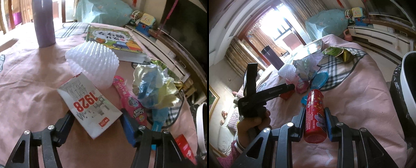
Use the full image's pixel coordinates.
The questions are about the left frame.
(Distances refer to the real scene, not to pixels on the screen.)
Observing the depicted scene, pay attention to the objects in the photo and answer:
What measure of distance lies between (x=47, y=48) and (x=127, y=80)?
236 mm

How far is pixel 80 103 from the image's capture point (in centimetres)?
10.2

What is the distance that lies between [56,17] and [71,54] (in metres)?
3.411

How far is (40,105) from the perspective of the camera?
11.6 centimetres

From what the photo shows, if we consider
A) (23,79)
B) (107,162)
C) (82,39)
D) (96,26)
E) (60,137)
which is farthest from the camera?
(96,26)

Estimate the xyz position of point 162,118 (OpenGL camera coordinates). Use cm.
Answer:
(11.0, -6.1, -13.0)

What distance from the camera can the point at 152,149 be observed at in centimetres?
9.9

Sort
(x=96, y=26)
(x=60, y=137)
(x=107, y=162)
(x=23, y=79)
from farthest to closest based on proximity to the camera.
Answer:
(x=96, y=26)
(x=23, y=79)
(x=107, y=162)
(x=60, y=137)

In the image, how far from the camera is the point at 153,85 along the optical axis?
0.367 ft

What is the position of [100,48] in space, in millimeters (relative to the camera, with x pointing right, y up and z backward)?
(-4, 53, -125)

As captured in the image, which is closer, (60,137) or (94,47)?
(60,137)

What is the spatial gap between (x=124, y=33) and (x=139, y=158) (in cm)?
35.6

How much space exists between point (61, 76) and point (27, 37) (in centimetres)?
36.0

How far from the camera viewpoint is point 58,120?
0.080 m

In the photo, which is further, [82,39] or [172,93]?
[82,39]

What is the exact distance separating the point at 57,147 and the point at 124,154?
0.094 m

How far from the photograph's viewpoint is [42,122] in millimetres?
101

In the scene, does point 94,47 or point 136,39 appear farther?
point 136,39

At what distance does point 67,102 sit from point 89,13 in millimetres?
1636

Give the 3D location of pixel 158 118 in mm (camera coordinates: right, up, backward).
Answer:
(100, -60, -129)

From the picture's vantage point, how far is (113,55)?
0.127 meters

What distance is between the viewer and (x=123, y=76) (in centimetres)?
18.4

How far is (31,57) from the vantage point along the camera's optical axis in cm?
18.1
